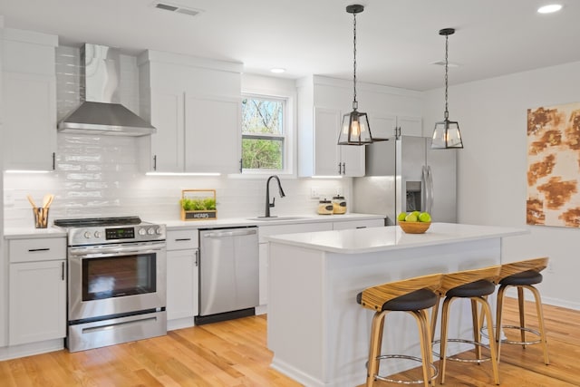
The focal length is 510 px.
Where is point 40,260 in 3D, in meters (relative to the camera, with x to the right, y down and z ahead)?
(-1.92, 0.52, 3.89)

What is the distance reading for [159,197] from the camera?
5.08m

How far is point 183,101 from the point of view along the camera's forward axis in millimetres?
4930

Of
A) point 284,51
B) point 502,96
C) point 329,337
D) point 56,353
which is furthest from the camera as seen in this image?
point 502,96

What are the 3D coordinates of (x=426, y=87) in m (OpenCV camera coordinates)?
(1.78, -1.38, 6.58)

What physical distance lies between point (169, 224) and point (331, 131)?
7.53 feet

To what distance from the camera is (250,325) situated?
184 inches

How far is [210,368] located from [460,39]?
11.2ft

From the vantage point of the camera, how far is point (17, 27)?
13.2 feet

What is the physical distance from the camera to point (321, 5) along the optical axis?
3.58m

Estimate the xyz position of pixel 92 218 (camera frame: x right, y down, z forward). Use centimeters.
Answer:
(-180, 23, 461)

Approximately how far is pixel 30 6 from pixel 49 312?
2.27 metres

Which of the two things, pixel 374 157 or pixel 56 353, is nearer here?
pixel 56 353

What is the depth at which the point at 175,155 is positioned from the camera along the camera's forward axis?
16.0 ft

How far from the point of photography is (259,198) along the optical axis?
578 cm

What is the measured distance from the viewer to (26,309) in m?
3.84

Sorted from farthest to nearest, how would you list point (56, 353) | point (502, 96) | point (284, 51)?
1. point (502, 96)
2. point (284, 51)
3. point (56, 353)

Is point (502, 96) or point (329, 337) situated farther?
point (502, 96)

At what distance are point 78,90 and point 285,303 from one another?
112 inches

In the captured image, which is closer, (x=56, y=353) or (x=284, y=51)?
(x=56, y=353)

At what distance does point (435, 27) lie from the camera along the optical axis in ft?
13.4

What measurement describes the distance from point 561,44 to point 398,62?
4.90ft

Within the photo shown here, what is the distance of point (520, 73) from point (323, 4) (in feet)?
10.5
